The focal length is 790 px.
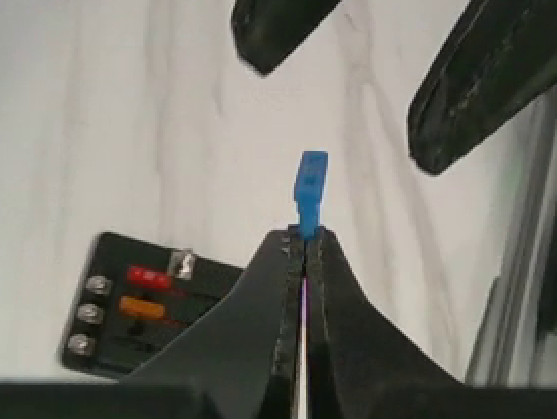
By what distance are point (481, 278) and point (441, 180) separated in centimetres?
6.7

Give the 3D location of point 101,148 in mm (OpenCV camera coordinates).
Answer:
(-95, -33, 424)

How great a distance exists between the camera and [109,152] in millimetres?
425

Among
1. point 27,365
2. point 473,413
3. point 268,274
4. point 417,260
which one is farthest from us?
point 417,260

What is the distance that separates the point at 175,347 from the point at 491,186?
436mm

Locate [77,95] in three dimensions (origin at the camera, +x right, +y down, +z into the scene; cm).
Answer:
(-11.1, -6.3, 43.6)

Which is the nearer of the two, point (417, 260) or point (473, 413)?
point (473, 413)

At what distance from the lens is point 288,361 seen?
91mm

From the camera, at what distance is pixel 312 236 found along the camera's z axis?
139mm

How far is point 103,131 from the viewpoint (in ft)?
1.411

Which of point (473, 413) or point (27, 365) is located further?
point (27, 365)

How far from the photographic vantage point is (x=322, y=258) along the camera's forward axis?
4.94 inches

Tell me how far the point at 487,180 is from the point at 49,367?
291mm

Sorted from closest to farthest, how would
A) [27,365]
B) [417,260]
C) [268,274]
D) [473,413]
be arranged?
[473,413] → [268,274] → [27,365] → [417,260]

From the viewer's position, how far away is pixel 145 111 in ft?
1.459

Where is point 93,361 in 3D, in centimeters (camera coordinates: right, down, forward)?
(-8.2, 6.7, 35.9)

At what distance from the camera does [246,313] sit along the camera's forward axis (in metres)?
0.103

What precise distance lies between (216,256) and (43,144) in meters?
0.108

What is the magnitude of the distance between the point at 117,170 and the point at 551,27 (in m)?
0.324

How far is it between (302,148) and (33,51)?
164 millimetres

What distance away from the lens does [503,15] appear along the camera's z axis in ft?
0.370

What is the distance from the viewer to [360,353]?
0.089 metres
